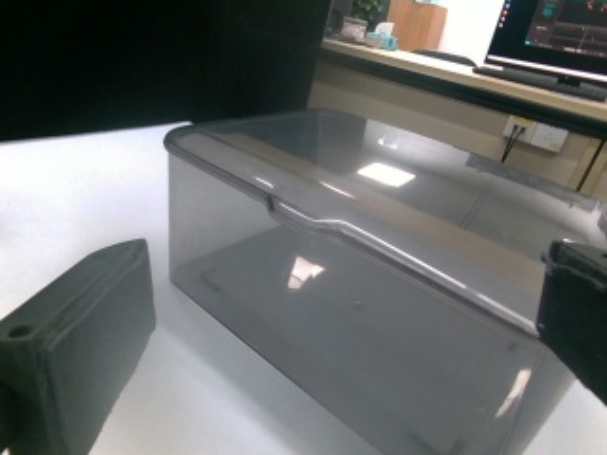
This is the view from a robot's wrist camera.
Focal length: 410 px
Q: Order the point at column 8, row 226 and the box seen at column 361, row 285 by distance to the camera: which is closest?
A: box seen at column 361, row 285
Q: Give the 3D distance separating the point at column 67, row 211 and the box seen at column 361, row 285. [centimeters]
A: 28
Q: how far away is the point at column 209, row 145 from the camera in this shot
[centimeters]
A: 23
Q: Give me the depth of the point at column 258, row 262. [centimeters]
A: 21
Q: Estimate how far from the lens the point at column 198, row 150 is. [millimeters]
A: 224
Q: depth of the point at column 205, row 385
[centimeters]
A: 21
